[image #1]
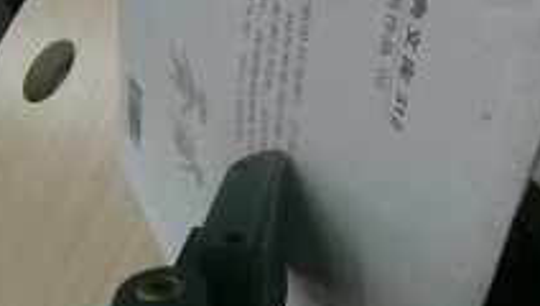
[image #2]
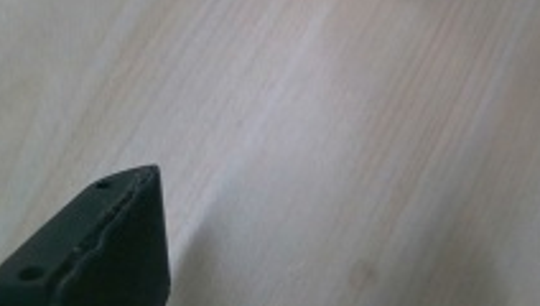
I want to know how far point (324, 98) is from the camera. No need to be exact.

Approx. 13 centimeters

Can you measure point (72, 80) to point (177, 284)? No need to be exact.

Approx. 5 centimeters

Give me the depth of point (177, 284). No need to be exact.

Approx. 12 centimeters

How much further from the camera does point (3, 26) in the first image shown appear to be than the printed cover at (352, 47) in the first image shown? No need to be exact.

Approx. 88 centimeters

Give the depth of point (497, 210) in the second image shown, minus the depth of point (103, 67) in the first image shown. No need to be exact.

-24 centimeters

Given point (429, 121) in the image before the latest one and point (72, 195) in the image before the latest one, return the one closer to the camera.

Point (429, 121) in the image before the latest one

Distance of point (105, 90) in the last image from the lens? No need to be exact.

Approx. 13 centimeters

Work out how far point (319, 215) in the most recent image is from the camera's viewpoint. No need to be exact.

Approx. 12 centimeters

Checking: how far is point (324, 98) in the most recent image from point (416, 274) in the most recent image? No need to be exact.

Approx. 5 centimeters

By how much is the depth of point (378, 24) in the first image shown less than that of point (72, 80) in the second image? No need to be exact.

5 centimeters

